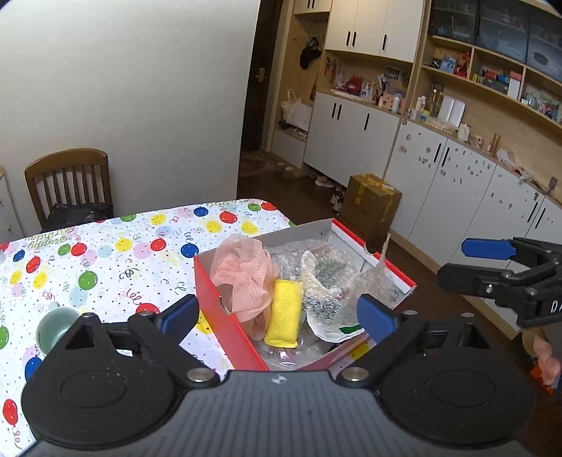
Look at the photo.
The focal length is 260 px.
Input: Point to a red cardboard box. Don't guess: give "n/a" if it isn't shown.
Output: x=222, y=311
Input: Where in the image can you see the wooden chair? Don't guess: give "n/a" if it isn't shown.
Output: x=69, y=159
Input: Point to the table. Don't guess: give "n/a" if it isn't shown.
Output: x=105, y=253
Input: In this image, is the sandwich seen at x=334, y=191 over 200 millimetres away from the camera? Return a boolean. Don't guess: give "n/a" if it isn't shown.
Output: n/a
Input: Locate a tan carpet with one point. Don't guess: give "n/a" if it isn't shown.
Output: n/a
